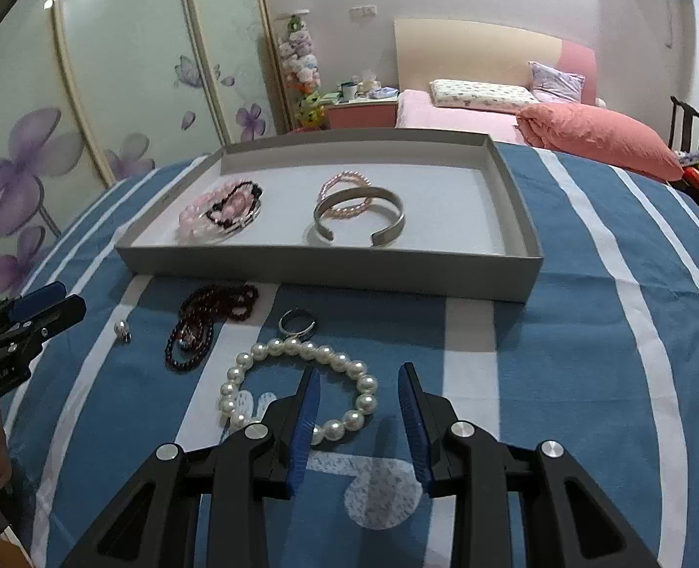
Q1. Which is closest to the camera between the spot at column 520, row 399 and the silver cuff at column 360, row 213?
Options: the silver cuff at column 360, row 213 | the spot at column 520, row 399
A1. the spot at column 520, row 399

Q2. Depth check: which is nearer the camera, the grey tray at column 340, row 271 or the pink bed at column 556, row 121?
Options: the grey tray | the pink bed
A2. the grey tray

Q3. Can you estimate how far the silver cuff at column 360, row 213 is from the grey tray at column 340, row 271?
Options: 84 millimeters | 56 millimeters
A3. 84 millimeters

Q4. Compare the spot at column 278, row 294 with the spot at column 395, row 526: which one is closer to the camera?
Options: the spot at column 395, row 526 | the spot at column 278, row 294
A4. the spot at column 395, row 526

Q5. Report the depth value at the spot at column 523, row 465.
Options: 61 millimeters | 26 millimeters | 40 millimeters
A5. 61 millimeters

